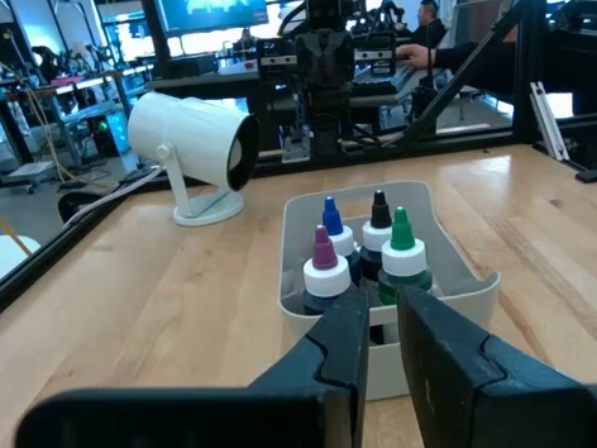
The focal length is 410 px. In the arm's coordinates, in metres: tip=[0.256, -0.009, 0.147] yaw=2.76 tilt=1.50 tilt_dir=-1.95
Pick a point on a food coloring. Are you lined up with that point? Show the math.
Food coloring: at (325, 277)
Where the gripper would land if it went straight down: below the picture
Error right in the picture ≈ -0.026 m
Error up in the picture ≈ 0.119 m
Picture right, in the arm's axes = (cos(yaw), sin(yaw)) = (cos(2.76), sin(2.76)) = (-0.928, 0.372)
Picture up, in the arm's axes = (-sin(yaw), cos(yaw)) = (-0.372, -0.928)
Move = error right · picture right + error up · picture up = -0.026 · (-0.928, 0.372) + 0.119 · (-0.372, -0.928) = (-0.020, -0.120) m
New position = tip + move = (0.256, -0.009) + (-0.020, -0.120) = (0.236, -0.129) m
Distance to move = √((-0.020)² + (-0.120)²) = 0.122 m
Lined up (within 0.02 m)? 0.122 ≥ 0.02, so no
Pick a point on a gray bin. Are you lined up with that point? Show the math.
Gray bin: at (471, 296)
Where the gripper would land if it went straight down: below the picture
Error right in the picture ≈ 0.060 m
Error up in the picture ≈ 0.119 m
Picture right, in the arm's axes = (cos(yaw), sin(yaw)) = (cos(2.76), sin(2.76)) = (-0.928, 0.372)
Picture up, in the arm's axes = (-sin(yaw), cos(yaw)) = (-0.372, -0.928)
Move = error right · picture right + error up · picture up = 0.060 · (-0.928, 0.372) + 0.119 · (-0.372, -0.928) = (-0.100, -0.088) m
New position = tip + move = (0.256, -0.009) + (-0.100, -0.088) = (0.156, -0.097) m
Distance to move = √((-0.100)² + (-0.088)²) = 0.133 m
Lined up (within 0.02 m)? 0.133 ≥ 0.02, so no
